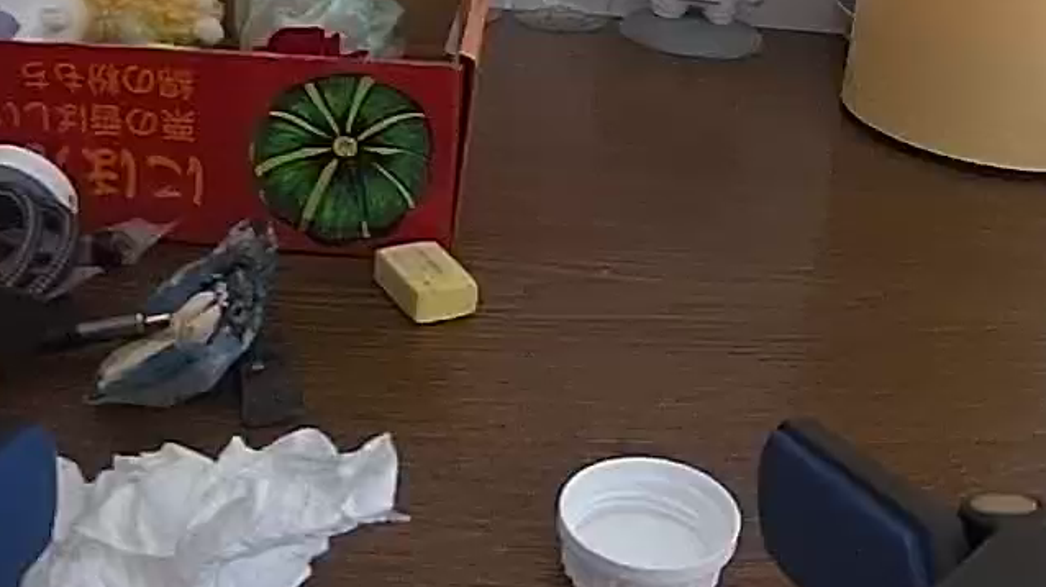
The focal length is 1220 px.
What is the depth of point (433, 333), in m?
0.366
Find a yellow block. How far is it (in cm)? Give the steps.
Pixel: (432, 291)
Edge pixels: (390, 246), (461, 317)
Span in the image = √((461 - 390)² + (317 - 246)²) = 100 px
Real span ≈ 3.3 cm
Depth = focal length × real span / span in the image = 1220 × 3.3 / 100 = 40.3 cm
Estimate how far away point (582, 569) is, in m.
0.256
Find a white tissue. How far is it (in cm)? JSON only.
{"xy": [177, 550], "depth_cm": 22.4}
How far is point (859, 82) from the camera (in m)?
0.554
